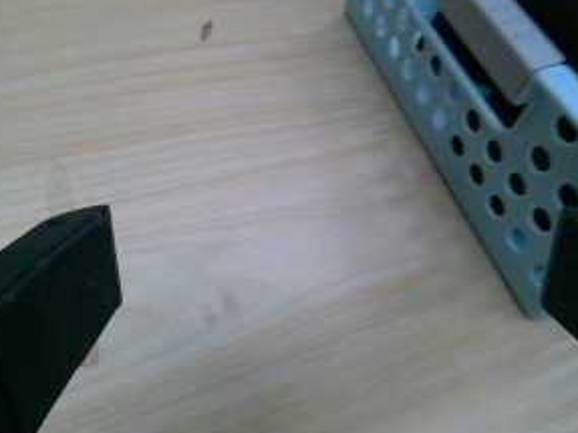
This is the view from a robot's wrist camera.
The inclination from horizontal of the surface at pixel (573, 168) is 73 deg.
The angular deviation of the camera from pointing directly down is 29 deg.
